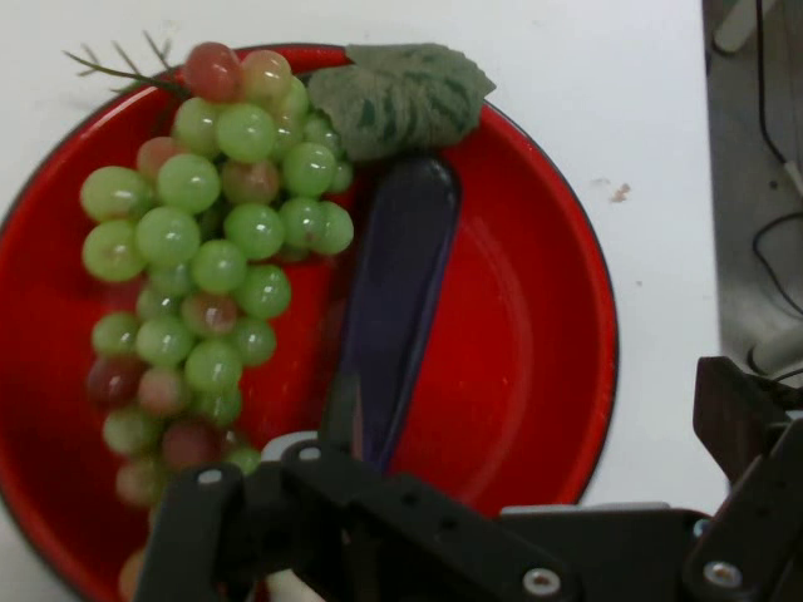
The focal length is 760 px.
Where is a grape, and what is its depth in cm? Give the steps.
Location: (206, 275)
Opposite edges: (191, 267), (246, 267)
Span in pixels = 246 - 191 = 55 px
Real span ~ 1.8 cm
Distance = focal length * real span / span in pixels = 760 * 1.8 / 55 = 24.9 cm
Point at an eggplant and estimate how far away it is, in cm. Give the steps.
Location: (395, 301)
Opposite edges: (348, 298), (433, 319)
Span in pixels = sqrt((433 - 348)**2 + (319 - 298)**2) = 88 px
Real span ~ 3.4 cm
Distance = focal length * real span / span in pixels = 760 * 3.4 / 88 = 29.4 cm
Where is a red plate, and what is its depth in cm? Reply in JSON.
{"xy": [527, 351], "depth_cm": 32.4}
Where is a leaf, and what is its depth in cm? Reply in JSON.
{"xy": [395, 98], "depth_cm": 30.6}
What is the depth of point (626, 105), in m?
0.38
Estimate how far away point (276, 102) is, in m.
0.27
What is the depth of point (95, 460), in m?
0.29
